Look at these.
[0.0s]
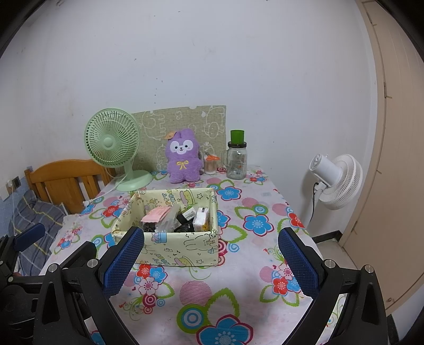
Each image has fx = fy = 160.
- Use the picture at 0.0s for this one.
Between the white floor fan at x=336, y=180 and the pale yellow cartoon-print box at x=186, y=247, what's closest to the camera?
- The pale yellow cartoon-print box.
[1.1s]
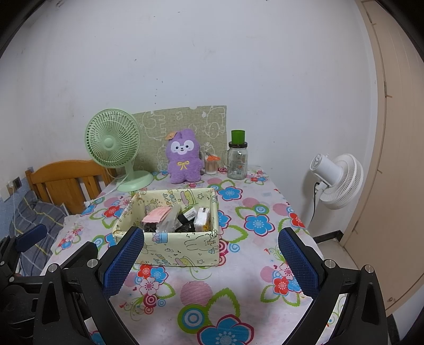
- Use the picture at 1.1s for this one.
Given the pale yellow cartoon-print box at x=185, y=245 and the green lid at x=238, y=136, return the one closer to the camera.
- The pale yellow cartoon-print box.
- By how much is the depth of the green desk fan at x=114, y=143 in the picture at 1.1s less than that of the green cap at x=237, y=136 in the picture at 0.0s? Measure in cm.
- 11.2 centimetres.
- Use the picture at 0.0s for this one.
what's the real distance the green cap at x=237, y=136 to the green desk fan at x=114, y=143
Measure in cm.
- 43.2 centimetres.
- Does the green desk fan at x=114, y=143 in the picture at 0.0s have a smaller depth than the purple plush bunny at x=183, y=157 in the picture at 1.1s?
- Yes.
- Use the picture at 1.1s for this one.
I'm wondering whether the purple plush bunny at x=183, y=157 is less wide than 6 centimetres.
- No.
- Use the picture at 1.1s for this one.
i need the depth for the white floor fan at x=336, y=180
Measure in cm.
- 59.3 centimetres.
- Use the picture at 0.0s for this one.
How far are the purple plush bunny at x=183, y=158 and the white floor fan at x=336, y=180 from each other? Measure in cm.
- 69.4 centimetres.
